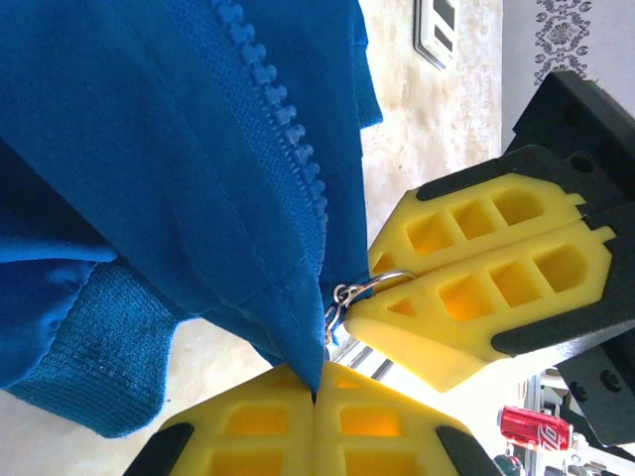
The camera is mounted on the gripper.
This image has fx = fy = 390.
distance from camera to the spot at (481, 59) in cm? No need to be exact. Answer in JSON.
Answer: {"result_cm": 50}
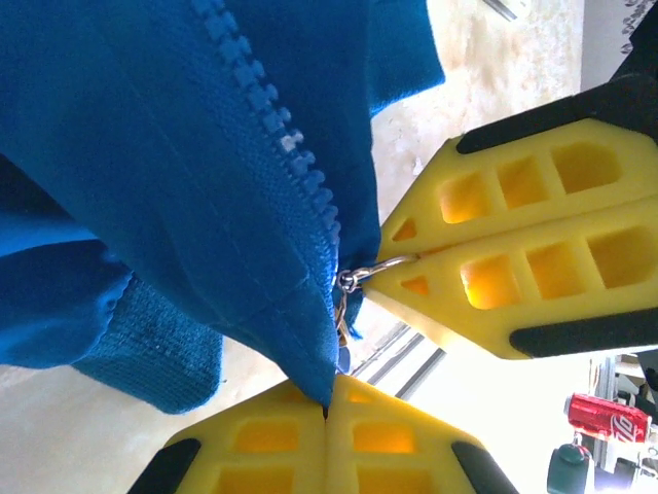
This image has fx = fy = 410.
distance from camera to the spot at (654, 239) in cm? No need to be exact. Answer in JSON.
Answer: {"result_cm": 7}
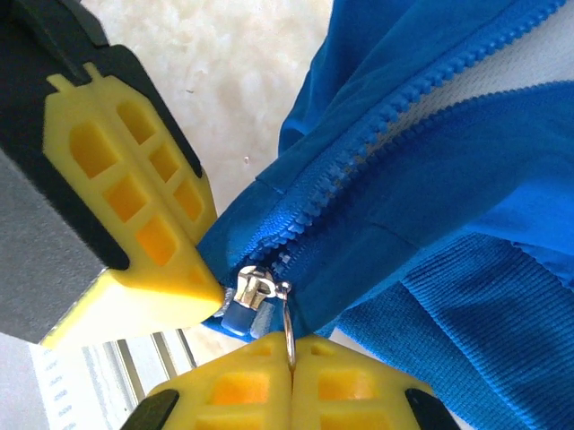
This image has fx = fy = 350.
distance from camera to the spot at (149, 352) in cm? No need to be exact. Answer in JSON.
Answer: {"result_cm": 22}
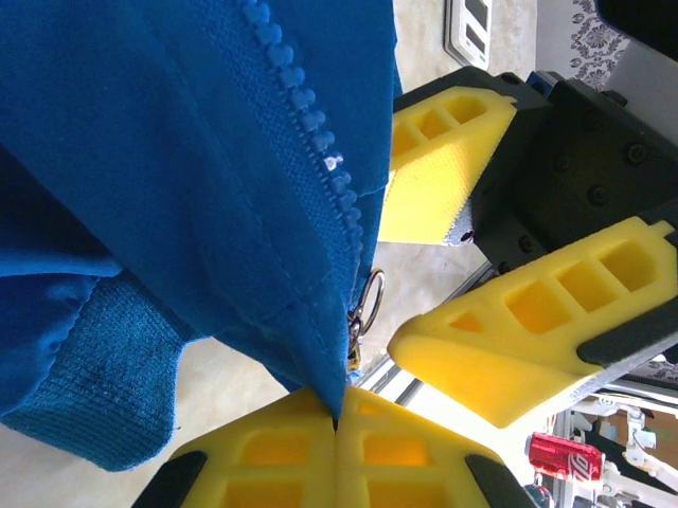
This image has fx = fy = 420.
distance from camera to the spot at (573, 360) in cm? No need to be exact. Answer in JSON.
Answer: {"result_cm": 8}
